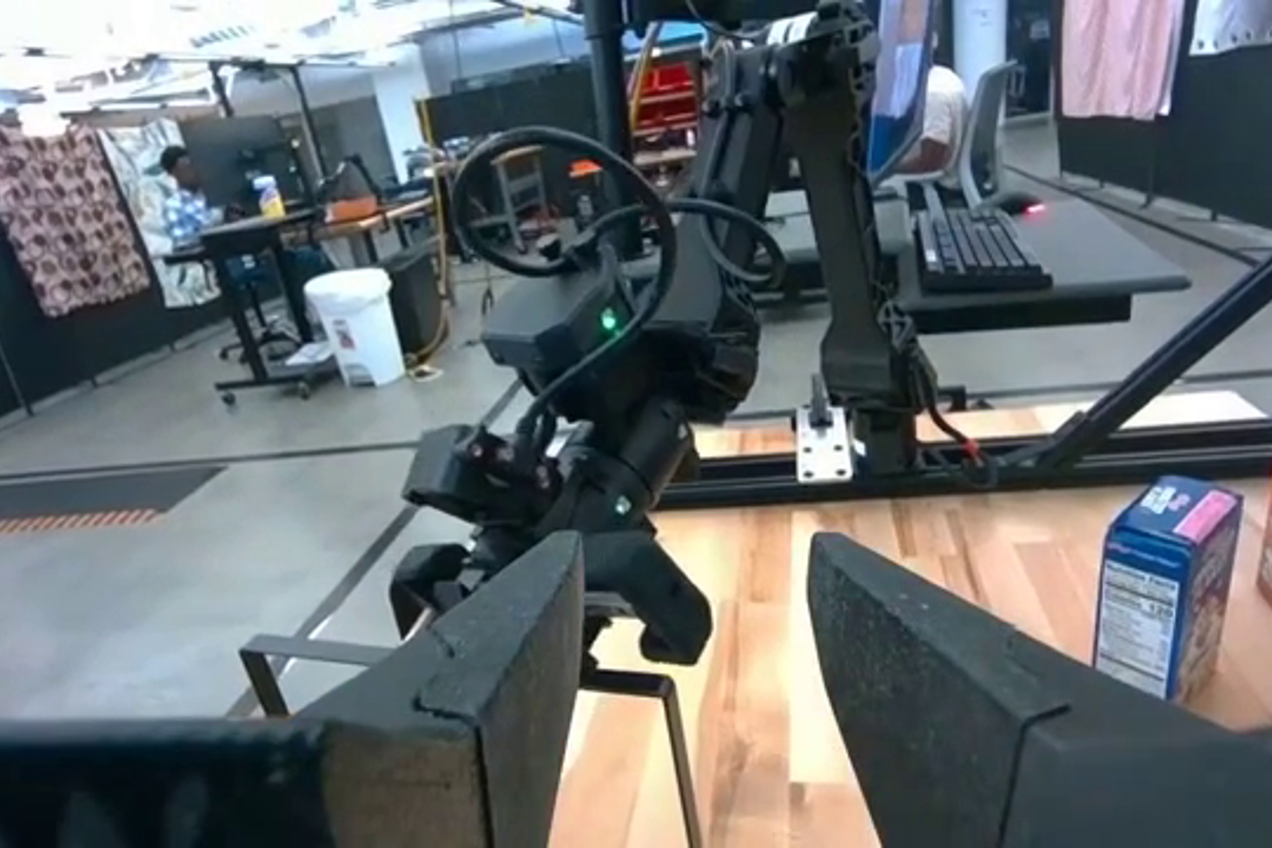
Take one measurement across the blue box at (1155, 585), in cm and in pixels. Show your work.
True size ~ 7.3 cm
Opposite edges: (1101, 576), (1225, 597)
Size in the image = sqrt((1225 - 1101)**2 + (597 - 576)**2) = 126 px
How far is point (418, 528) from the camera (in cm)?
264.7
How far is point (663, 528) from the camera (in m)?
0.72
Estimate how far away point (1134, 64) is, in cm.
514.9
